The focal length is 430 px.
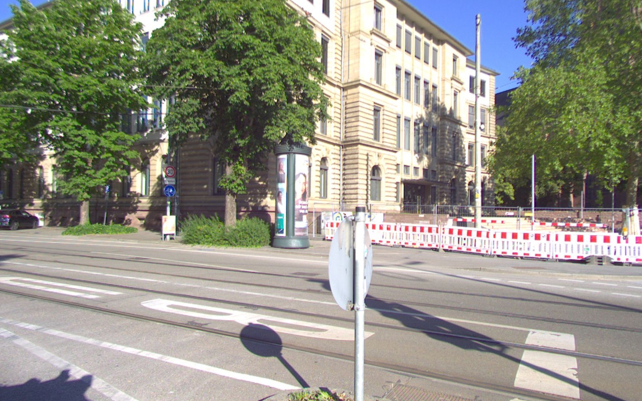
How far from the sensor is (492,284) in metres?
9.57

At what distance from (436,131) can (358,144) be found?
14896mm

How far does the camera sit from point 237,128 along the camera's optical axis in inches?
790

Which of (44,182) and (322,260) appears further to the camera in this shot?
(44,182)

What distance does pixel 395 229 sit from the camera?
66.2 feet

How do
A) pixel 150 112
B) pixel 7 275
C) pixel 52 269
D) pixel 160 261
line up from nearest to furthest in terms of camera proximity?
pixel 7 275 < pixel 52 269 < pixel 160 261 < pixel 150 112

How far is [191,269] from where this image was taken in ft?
37.1

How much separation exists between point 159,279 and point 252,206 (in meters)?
16.8

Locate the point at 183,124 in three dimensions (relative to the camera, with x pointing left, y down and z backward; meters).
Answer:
(6.48, -3.50, -20.21)

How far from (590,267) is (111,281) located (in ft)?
45.5

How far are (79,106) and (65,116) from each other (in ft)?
9.51

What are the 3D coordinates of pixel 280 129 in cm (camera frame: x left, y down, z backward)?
(165, -282, -1765)

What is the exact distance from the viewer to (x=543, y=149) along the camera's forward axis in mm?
30122

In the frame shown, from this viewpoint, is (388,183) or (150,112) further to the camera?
(388,183)

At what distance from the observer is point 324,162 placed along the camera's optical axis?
3281 cm

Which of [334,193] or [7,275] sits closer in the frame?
[7,275]

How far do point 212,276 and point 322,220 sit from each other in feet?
55.6

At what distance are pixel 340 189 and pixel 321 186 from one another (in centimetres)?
193

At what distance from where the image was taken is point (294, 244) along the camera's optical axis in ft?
59.5

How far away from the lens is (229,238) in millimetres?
18898

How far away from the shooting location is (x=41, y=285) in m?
8.60

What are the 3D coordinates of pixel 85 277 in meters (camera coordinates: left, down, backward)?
(5.25, 1.68, -9.53)

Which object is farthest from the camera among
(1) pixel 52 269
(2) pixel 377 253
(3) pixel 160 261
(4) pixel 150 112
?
(4) pixel 150 112
